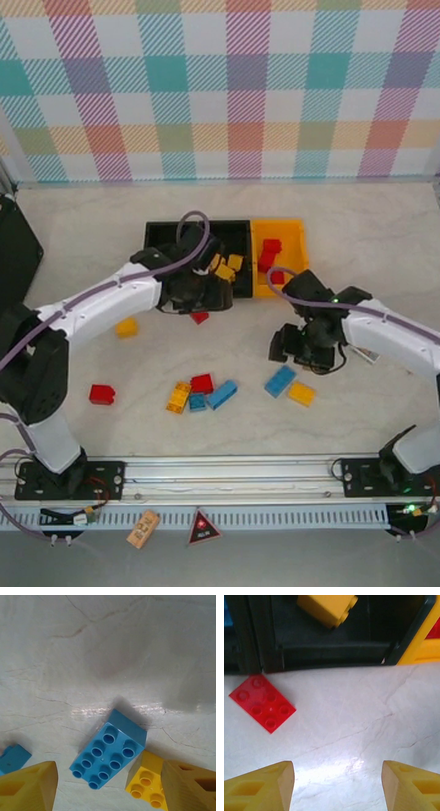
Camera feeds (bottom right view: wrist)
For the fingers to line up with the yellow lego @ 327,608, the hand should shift 0.7 centimetres to the left.
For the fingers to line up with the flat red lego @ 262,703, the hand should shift 6.4 centimetres to the left.
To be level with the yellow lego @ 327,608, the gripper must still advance 9.5 centimetres.
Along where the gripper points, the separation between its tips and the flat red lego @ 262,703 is 6.8 centimetres.
